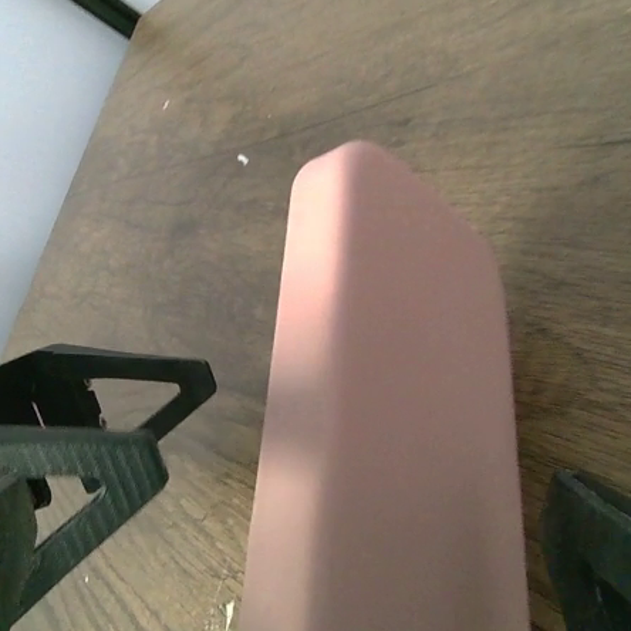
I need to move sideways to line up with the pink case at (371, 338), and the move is 1.4 centimeters to the right.
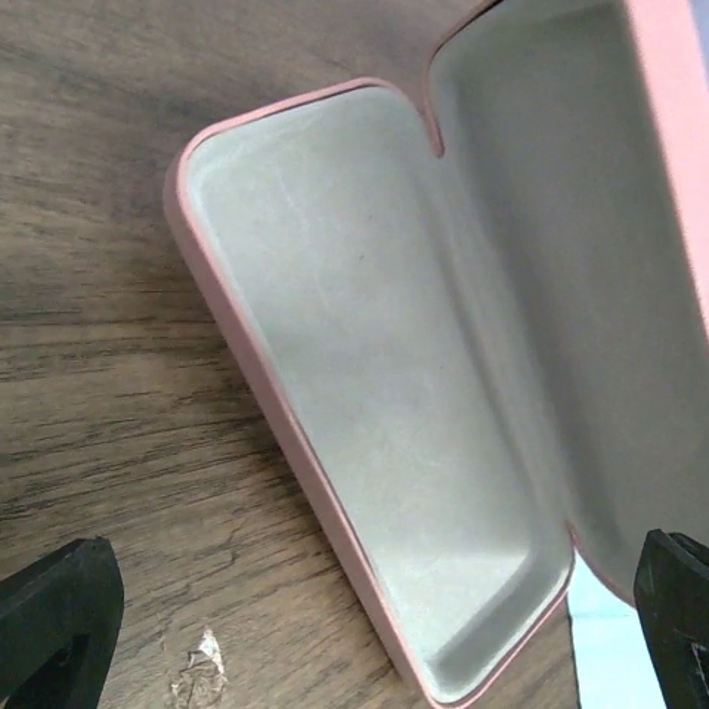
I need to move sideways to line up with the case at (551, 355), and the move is 4.6 centimeters to the right.
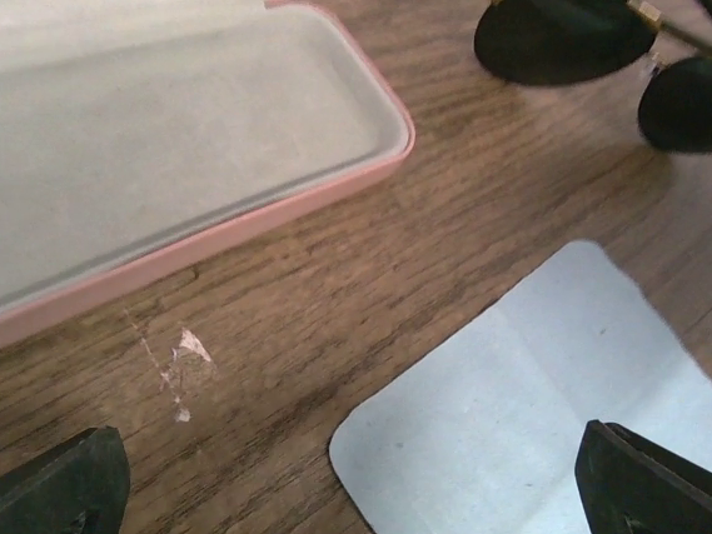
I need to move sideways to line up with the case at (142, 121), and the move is 6.2 centimeters to the left.
